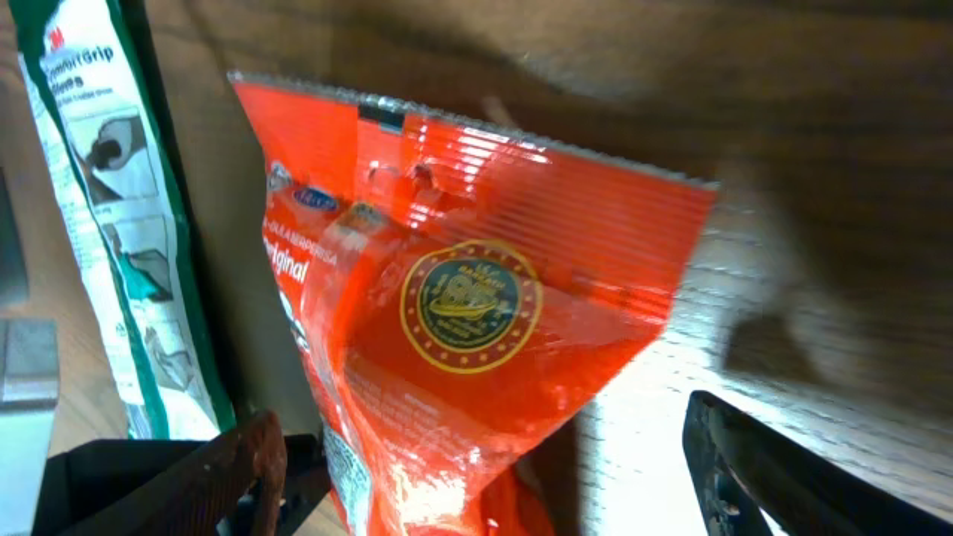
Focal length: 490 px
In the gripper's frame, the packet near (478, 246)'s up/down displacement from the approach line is 3 centimetres up.
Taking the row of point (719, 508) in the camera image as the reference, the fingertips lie above it.
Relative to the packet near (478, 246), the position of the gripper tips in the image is lower.
